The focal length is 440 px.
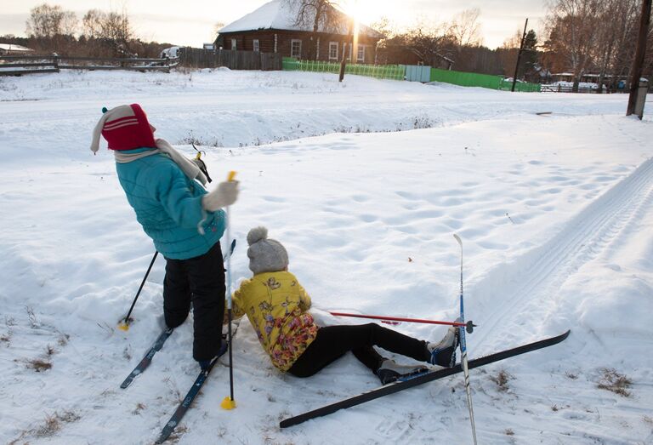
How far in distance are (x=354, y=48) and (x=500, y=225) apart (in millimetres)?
41603

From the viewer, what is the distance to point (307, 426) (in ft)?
9.36

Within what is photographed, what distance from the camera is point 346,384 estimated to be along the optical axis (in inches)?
129

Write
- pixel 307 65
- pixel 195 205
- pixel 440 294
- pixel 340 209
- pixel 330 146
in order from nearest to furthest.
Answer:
pixel 195 205, pixel 440 294, pixel 340 209, pixel 330 146, pixel 307 65

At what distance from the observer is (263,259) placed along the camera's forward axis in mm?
3430

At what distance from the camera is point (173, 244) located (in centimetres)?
308

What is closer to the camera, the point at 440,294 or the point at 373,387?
the point at 373,387

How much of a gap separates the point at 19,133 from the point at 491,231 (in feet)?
34.9

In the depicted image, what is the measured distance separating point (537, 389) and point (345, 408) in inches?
56.3

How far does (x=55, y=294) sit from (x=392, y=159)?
20.5 ft

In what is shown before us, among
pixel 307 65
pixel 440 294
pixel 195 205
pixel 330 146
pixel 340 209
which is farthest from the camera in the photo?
pixel 307 65

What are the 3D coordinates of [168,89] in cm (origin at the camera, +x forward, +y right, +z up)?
(1950, -693, 582)

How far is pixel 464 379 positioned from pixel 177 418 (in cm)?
197

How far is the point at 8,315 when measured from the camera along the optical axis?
3.80 meters

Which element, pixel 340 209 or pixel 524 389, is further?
pixel 340 209

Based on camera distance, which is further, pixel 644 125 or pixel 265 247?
pixel 644 125

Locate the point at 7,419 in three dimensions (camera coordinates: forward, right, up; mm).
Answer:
(2809, -2019, -1242)

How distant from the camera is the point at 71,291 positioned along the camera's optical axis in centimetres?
401

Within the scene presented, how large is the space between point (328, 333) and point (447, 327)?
1.13 meters

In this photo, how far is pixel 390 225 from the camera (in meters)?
5.70

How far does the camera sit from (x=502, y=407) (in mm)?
3066

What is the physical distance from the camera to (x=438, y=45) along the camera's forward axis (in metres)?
49.5

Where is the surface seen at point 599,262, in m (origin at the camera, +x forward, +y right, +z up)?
(4.79, 2.95, -0.43)
